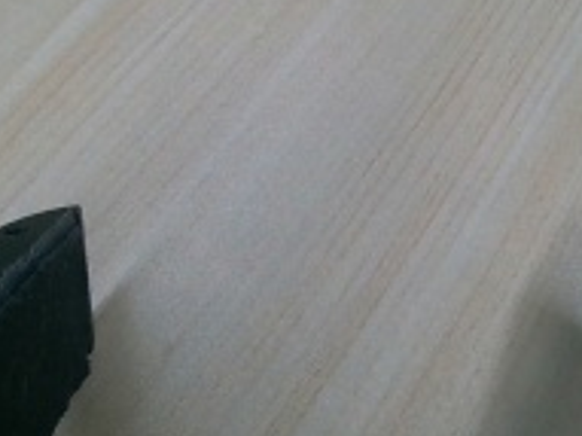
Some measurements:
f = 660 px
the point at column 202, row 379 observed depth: 10.2 centimeters
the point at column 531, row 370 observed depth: 10.3 centimeters
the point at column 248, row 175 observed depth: 11.8 centimeters
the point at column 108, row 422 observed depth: 9.9 centimeters
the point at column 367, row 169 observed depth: 11.8 centimeters
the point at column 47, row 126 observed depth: 12.2 centimeters
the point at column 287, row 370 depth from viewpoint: 10.2 centimeters
